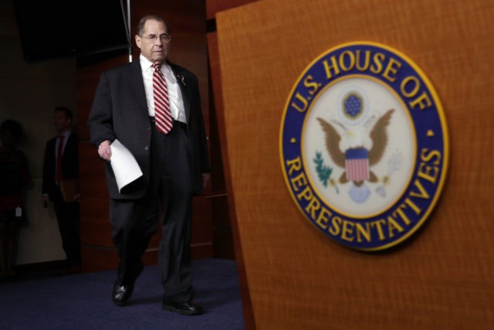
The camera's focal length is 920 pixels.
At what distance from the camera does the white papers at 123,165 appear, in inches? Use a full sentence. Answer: Measured from the camera, the white papers at 123,165 is 185.7 in away.
